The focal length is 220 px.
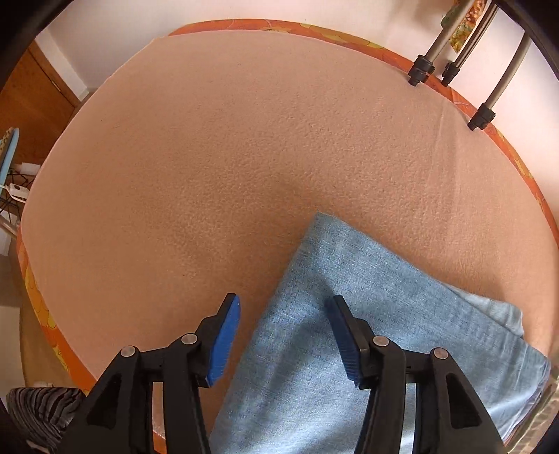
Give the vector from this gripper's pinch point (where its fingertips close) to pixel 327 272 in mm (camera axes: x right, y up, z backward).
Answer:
(28, 17, -2)

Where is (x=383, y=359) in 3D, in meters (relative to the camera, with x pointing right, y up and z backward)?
(0.039, -0.045, -0.066)

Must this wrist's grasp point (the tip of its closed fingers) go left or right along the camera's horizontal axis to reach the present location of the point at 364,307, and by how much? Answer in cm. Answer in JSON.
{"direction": "right", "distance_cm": 5.2}

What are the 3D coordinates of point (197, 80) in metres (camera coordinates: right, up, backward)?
(-0.101, 0.193, -0.191)

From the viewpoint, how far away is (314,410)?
0.114 m

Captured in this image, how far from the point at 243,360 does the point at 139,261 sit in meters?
0.114

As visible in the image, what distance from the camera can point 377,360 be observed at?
0.069 metres

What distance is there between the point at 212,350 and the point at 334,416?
115 mm

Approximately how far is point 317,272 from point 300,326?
3.5cm

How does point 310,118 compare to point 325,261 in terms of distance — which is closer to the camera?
point 325,261

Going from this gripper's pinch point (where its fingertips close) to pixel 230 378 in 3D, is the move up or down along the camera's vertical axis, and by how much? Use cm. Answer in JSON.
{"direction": "down", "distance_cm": 6.6}

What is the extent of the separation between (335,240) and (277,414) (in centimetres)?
12.6

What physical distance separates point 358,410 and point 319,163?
0.196m

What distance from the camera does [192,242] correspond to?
152 mm

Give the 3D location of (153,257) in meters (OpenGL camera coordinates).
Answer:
(-0.101, -0.013, -0.149)

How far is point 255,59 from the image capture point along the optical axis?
0.645 feet

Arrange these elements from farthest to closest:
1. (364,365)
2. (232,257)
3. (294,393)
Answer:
(232,257), (294,393), (364,365)

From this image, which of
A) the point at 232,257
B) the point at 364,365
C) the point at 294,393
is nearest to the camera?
the point at 364,365

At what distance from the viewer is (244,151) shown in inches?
6.52

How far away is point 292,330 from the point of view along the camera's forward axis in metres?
0.125

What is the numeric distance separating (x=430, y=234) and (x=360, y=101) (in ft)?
0.488

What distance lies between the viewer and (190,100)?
0.183 metres

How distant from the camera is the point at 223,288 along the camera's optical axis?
0.478ft

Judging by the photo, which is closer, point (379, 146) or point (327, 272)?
point (327, 272)

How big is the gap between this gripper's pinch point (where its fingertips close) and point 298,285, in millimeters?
13

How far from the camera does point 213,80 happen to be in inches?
7.45
